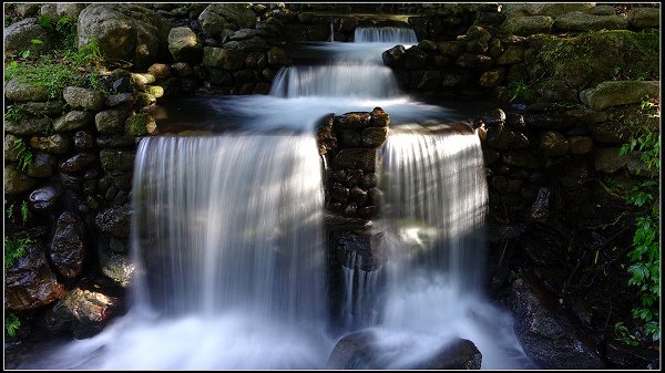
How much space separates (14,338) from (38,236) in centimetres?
107

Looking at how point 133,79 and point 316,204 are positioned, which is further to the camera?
point 133,79

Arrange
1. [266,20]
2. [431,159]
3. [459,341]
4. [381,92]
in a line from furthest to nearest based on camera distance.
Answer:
[266,20], [381,92], [431,159], [459,341]

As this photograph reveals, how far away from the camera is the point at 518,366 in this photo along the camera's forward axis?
14.6ft

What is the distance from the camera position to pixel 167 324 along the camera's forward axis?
4.97 m

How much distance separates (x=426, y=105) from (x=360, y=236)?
8.82 feet

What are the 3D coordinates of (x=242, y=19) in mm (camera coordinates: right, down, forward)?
(-1647, -3052, 8188)

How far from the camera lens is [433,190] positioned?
16.5 ft

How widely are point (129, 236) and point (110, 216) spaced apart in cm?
30

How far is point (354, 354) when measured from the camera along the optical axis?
4168 mm

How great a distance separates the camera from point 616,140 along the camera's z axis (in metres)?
5.12

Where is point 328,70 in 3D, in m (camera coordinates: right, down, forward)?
(-0.06, -1.82, 7.02)

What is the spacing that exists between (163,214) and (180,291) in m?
0.90

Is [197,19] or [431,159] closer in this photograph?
[431,159]

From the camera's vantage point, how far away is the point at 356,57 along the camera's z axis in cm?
729

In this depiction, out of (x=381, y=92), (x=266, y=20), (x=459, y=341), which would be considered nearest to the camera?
(x=459, y=341)

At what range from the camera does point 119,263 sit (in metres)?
4.97

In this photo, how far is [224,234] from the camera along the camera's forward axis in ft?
16.1

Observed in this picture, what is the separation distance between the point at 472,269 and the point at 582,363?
1.45 metres

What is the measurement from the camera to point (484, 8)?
29.2 ft

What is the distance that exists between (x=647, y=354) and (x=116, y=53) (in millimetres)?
7240

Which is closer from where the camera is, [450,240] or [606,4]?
[450,240]

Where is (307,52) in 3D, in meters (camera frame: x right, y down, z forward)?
(-0.43, -2.30, 7.71)
